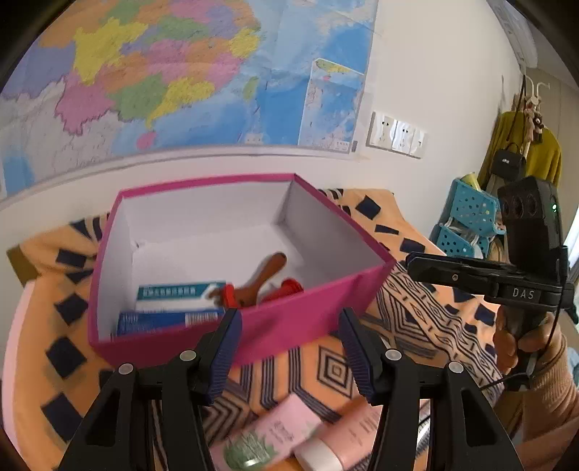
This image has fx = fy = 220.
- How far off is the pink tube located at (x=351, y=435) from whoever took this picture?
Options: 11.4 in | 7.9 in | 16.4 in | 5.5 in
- 5.5 in
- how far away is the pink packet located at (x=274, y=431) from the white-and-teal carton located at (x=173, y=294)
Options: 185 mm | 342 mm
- 185 mm
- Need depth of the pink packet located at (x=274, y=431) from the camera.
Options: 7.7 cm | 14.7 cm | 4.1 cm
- 14.7 cm
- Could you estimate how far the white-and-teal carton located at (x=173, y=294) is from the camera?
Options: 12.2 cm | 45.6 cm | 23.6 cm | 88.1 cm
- 23.6 cm
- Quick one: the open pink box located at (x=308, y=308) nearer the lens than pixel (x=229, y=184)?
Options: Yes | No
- Yes
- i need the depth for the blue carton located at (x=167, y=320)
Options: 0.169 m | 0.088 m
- 0.169 m
